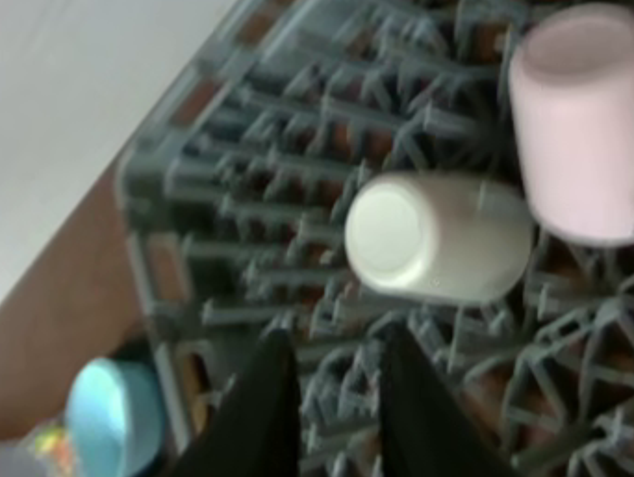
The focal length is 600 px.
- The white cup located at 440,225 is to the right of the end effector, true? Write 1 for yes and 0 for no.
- 1
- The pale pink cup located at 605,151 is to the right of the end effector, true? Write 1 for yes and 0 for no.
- 1
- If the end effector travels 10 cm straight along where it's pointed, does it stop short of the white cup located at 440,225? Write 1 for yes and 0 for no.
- 1
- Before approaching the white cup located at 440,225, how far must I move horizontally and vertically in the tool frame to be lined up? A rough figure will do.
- Right 5 cm / down 8 cm.
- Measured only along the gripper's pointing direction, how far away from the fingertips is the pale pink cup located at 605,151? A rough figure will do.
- 14 cm.
